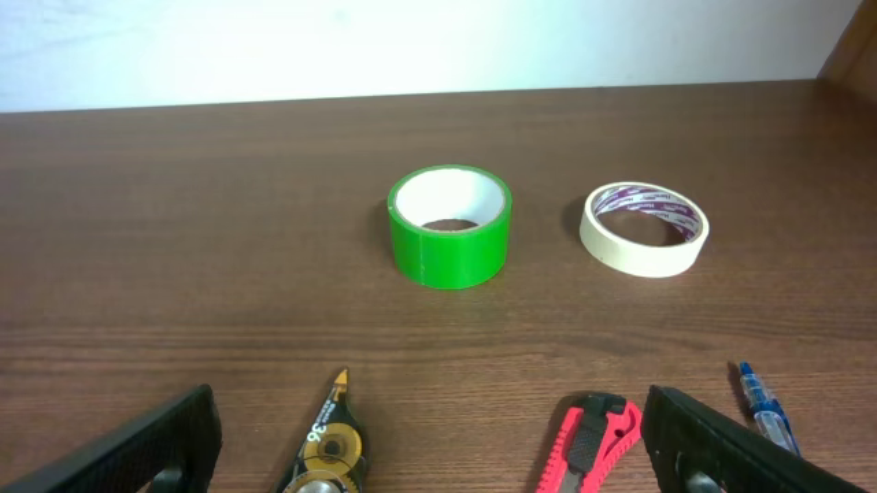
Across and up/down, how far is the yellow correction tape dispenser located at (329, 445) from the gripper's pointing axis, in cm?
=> left by 5.4 centimetres, then down by 11.5 centimetres
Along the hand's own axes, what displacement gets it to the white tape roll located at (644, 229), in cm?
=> right by 17.1 centimetres, then down by 6.9 centimetres, then forward by 26.8 centimetres
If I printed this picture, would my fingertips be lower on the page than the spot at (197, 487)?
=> no
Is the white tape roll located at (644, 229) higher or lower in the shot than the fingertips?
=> higher
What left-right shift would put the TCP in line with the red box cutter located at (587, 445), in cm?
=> right by 7.6 centimetres
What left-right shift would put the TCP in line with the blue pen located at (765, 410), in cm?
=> right by 17.7 centimetres
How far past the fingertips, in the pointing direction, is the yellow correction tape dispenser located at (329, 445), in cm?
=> ~9.0 centimetres
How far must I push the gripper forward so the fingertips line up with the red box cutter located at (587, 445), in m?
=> ~0.090 metres
